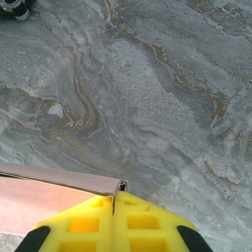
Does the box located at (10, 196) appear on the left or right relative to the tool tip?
left
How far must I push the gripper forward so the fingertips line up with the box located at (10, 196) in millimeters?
14 millimeters
